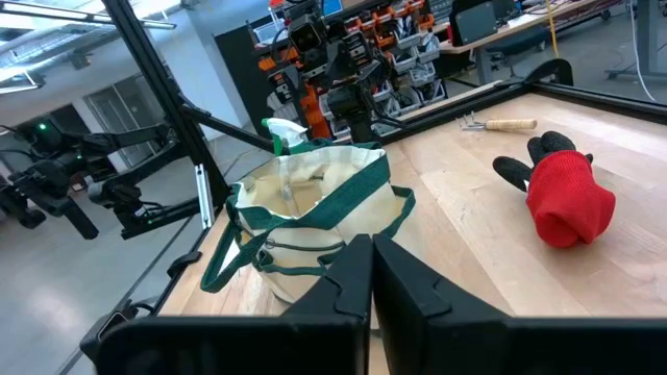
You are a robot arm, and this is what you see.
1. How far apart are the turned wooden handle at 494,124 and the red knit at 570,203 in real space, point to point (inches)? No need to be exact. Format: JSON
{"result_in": 14}
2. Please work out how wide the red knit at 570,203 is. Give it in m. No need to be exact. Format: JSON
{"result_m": 0.06}
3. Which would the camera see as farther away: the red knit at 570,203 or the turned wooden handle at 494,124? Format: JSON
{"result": "turned wooden handle"}
